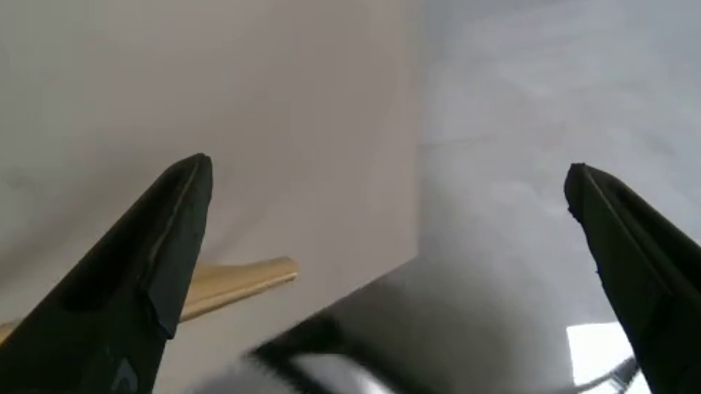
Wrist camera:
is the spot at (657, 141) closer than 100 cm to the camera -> yes
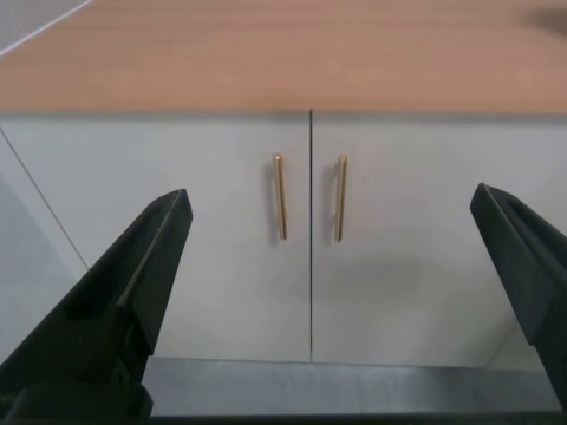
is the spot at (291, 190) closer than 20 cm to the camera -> no
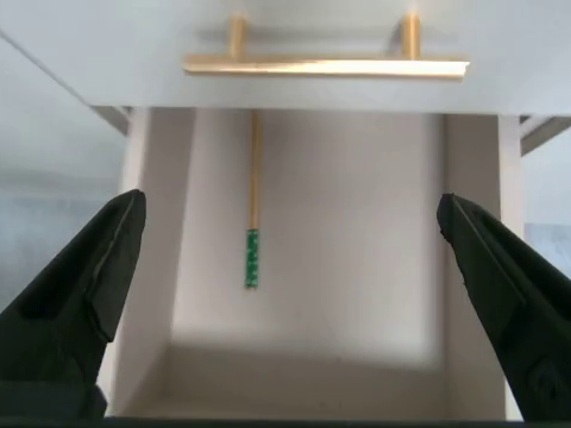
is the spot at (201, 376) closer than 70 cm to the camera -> yes
